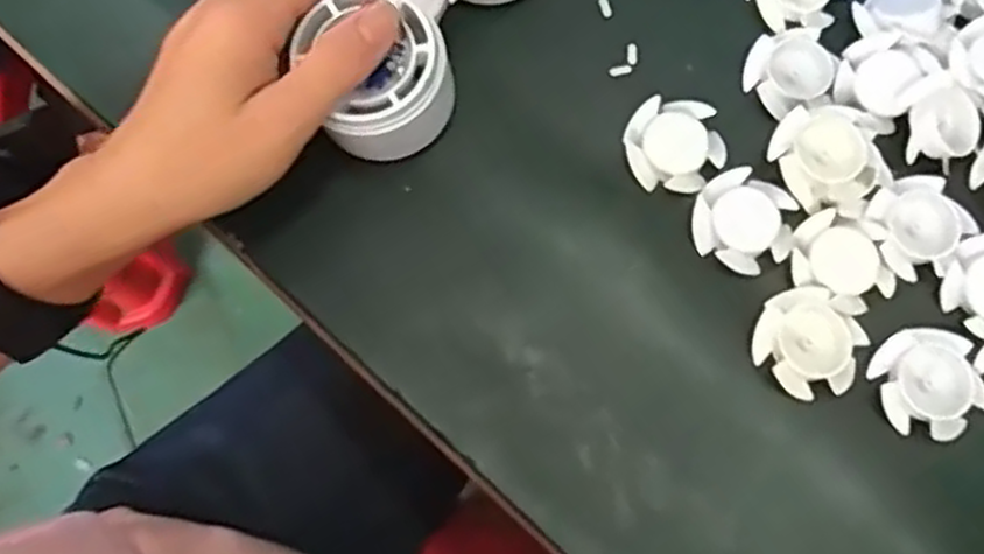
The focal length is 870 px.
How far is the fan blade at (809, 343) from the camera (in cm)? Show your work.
Opposite edges: (751, 343), (868, 343)
True span ≈ 4.5 cm
Span in pixels = 868 - 751 = 117 px
Distance = focal length * true span / span in pixels = 870 * 4.5 / 117 = 33.5 cm
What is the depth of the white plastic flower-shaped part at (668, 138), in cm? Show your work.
Opposite edges: (623, 145), (724, 145)
True span ≈ 4.3 cm
Span in pixels = 724 - 623 = 101 px
Distance = focal length * true span / span in pixels = 870 * 4.3 / 101 = 37.0 cm
